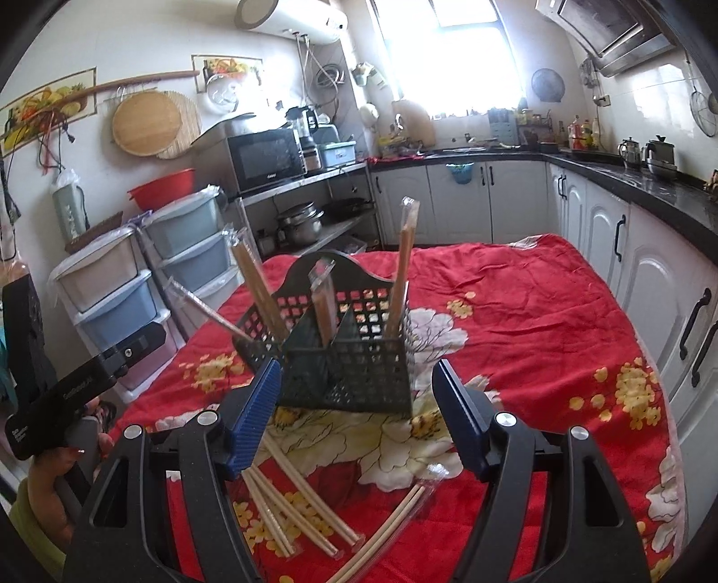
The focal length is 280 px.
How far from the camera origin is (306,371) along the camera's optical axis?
0.867 ft

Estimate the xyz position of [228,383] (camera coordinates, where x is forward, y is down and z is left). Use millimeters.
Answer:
(356, 129, 187)

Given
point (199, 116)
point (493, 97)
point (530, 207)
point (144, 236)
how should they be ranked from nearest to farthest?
point (144, 236)
point (199, 116)
point (530, 207)
point (493, 97)

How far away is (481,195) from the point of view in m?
1.61

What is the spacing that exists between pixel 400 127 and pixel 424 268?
184.3cm

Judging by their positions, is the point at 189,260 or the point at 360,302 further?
the point at 189,260

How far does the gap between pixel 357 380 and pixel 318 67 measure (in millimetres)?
2389

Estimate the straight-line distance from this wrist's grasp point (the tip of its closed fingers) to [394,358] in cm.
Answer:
10.4

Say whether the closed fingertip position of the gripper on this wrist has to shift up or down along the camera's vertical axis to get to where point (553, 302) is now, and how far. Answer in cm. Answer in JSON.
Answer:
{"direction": "up", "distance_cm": 2.5}

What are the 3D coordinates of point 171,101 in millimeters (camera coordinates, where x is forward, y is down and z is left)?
(870, -959, 918)

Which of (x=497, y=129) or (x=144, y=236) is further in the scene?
(x=497, y=129)

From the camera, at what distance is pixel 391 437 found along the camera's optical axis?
0.787 feet

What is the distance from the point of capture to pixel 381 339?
8.71 inches

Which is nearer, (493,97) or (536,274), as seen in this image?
(536,274)

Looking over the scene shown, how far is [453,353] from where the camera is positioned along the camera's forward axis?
320 mm

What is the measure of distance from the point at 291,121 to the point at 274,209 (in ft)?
1.84

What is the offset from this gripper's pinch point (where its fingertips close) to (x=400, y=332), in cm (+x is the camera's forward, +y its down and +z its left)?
(9.0, -0.6, -3.5)

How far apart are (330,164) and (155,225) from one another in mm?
1162

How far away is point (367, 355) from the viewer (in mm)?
234

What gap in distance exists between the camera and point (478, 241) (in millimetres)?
1804

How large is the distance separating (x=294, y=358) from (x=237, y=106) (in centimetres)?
159.6

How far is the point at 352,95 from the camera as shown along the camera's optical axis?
6.009 ft

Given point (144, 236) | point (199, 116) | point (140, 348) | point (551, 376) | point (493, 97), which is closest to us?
point (140, 348)

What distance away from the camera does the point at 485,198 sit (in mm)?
1612

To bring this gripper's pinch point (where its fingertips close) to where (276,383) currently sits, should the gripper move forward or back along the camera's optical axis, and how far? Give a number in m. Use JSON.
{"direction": "back", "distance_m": 0.018}

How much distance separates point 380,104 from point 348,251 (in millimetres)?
1481

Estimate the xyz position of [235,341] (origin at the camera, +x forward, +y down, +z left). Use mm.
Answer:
(265, 48, 126)
